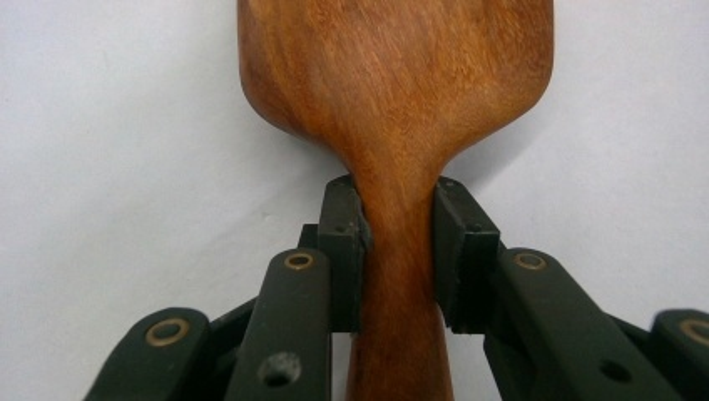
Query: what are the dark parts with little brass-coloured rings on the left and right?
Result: they're the two fingers of a gripper.
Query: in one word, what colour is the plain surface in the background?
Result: white
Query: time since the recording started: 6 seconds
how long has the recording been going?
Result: 6 seconds
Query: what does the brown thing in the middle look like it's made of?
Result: polished wood
Query: What's the distance between the spot at (398, 101) and pixel (96, 30)? In millimeters, please.
Result: About 126 mm
